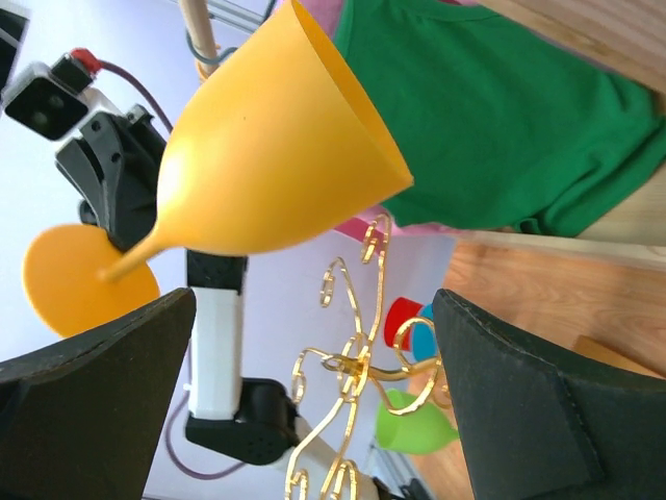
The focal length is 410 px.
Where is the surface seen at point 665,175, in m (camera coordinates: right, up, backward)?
(0.388, 0.083, -0.463)

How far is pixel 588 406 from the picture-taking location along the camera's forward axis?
6.2 centimetres

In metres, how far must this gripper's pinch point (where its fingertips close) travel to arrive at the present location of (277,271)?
0.743

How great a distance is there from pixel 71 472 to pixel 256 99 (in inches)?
4.36

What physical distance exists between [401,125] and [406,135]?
0.056 ft

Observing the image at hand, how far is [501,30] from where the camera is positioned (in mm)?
479

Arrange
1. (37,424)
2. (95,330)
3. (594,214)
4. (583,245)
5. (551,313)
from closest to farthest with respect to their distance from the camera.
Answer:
(37,424)
(95,330)
(583,245)
(594,214)
(551,313)

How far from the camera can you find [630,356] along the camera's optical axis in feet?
1.450

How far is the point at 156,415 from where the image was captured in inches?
4.69

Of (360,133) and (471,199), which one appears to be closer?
(360,133)

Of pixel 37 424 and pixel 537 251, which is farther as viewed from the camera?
pixel 537 251

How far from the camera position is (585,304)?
51.9 centimetres

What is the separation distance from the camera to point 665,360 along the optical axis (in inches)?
16.08

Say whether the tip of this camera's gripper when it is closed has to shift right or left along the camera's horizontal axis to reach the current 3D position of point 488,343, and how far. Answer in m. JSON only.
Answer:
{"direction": "right", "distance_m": 0.046}

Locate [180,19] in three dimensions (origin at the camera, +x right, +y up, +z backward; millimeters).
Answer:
(-298, 454, -799)

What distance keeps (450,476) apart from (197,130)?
710mm

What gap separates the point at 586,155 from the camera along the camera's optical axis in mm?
525

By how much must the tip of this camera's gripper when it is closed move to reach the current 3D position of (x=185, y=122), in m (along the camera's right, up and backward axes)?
(-0.049, 0.068, -0.007)

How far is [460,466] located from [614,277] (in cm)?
37.9

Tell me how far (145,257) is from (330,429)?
2.788 ft

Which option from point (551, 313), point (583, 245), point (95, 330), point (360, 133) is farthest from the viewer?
point (551, 313)

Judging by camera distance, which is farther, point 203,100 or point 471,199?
point 471,199

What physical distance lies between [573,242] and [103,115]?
20.41 inches

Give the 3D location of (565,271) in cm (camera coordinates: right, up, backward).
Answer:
(33.2, -3.4, -56.5)

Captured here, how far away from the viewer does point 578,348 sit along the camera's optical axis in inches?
19.33

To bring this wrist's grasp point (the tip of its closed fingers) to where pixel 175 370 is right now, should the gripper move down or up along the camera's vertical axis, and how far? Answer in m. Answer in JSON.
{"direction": "down", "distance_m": 0.021}

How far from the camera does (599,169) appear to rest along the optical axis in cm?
51.3
